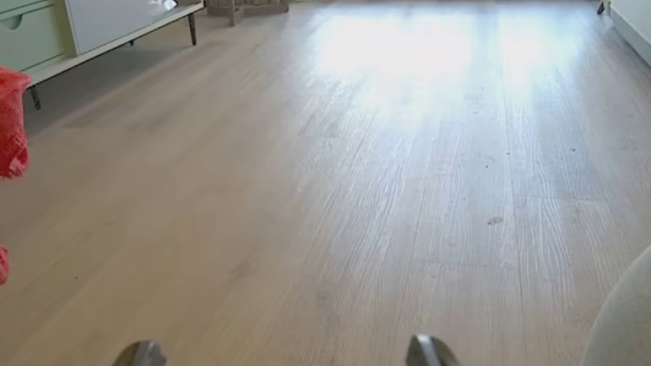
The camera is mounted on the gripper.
Question: Would you say the spot at (271, 267) is behind the spot at (612, 143), depth-wise, from the camera's view? Return a boolean.
Answer: false

Question: How far is the spot at (49, 284) away from the spot at (438, 241)?
Answer: A straight line from the spot at (49, 284) to the spot at (438, 241) would be 0.688 m long.

Question: camera to the spot at (58, 242) distance pls
Answer: As far as I can tell, the spot at (58, 242) is 1.143 m from the camera.

Question: For this image, determine the depth of the spot at (49, 284).
Answer: The spot at (49, 284) sits 1.004 m from the camera.

